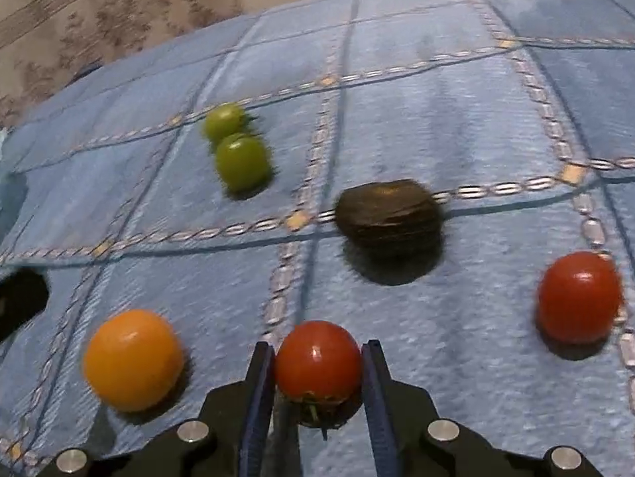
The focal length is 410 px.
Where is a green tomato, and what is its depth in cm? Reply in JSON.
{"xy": [242, 160], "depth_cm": 19.9}
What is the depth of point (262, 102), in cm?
27.2
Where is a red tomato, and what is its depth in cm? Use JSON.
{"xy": [319, 357], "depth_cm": 11.2}
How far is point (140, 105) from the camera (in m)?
0.343
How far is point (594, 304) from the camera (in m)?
0.097
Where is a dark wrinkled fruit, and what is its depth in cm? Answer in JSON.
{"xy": [389, 220], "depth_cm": 13.9}
